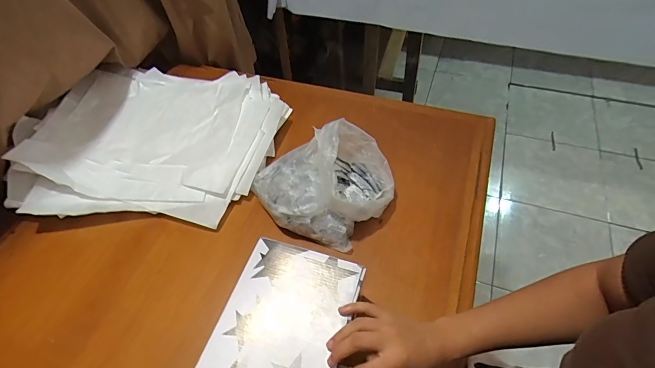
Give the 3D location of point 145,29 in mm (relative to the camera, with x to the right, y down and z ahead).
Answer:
(-397, -336, 796)

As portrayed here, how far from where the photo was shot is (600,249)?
1302mm

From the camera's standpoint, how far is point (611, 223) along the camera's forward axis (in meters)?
1.337

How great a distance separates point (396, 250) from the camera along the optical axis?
22.71 inches

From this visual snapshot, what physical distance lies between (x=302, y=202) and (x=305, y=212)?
0.015 metres

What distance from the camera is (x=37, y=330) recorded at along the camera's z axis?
53.6 cm

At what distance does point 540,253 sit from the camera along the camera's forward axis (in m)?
1.317

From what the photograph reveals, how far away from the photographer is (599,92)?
1773mm

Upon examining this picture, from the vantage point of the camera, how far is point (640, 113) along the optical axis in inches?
63.63

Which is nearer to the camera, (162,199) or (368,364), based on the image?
(368,364)

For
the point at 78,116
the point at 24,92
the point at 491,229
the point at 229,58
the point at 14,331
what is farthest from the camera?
the point at 491,229

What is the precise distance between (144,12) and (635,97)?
2055mm

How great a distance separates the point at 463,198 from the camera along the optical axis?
64.5 cm

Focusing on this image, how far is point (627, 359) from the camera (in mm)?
195

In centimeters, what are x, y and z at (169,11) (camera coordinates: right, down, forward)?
(-33.8, -37.0, 78.2)

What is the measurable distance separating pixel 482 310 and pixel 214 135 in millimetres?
545

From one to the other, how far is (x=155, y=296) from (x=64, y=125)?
0.407m

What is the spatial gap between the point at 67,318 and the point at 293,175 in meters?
0.400

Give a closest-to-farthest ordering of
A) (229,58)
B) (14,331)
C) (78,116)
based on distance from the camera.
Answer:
(14,331) → (78,116) → (229,58)

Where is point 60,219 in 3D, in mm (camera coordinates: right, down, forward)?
(-451, 60, 617)

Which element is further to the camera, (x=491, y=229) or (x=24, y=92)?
(x=491, y=229)

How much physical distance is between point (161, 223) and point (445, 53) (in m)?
1.709

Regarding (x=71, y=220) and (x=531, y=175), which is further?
(x=531, y=175)
